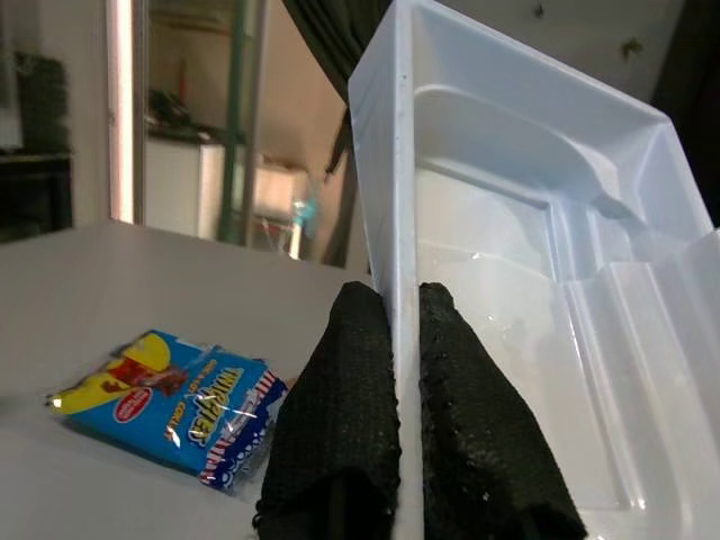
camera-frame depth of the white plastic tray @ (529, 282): 15.3 cm
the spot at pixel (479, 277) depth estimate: 14.4 cm
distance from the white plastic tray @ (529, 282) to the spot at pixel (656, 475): 6.4 cm
